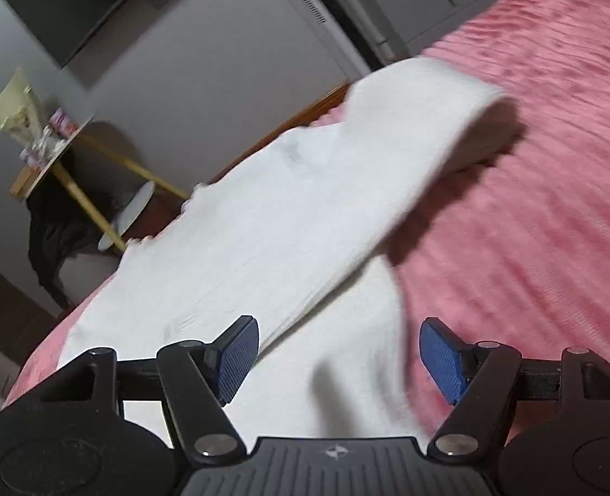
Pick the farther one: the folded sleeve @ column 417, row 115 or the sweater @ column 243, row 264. sweater
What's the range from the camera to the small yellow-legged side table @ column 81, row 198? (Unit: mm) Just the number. 1437
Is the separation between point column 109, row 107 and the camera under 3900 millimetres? Yes
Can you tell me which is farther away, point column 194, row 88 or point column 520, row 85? point column 194, row 88
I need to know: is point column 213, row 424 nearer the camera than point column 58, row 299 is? Yes
